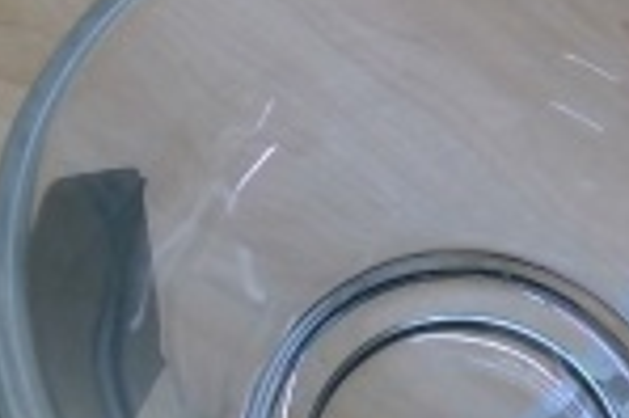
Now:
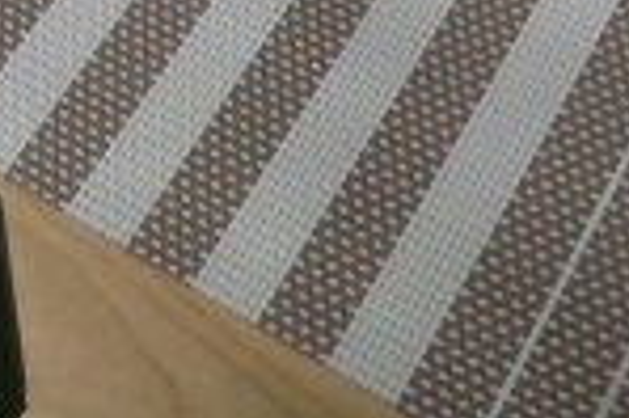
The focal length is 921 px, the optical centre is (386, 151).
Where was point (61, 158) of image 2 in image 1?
out of view
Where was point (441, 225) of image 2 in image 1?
out of view
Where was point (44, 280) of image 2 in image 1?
out of view
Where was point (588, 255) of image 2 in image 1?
out of view
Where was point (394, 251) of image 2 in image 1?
out of view
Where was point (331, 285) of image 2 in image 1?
out of view
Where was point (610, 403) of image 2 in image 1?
out of view
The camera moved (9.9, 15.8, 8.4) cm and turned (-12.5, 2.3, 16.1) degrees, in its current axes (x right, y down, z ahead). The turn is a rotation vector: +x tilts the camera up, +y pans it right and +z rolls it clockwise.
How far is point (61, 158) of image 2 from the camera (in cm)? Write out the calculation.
In image 1: out of view, so can't triangulate
Depth ≈ 14.0 cm
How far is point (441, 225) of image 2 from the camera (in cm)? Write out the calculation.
In image 1: out of view, so can't triangulate
Depth ≈ 13.5 cm
